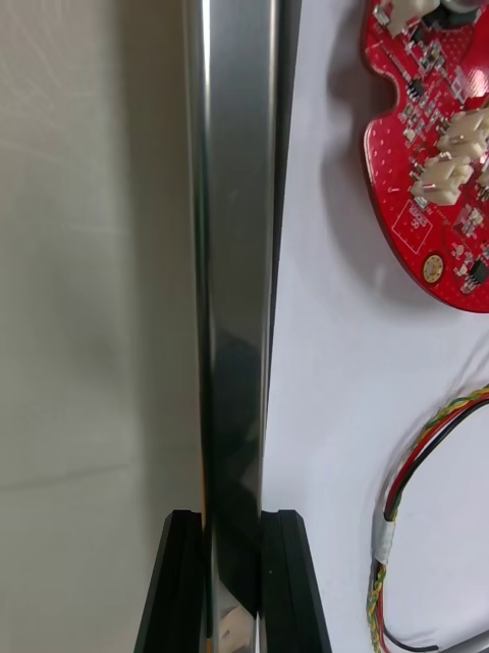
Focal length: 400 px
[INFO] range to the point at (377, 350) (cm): 13.2
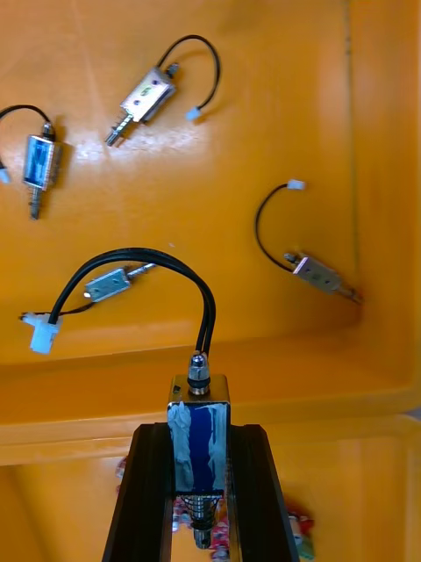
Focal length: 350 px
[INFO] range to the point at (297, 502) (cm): 29.0
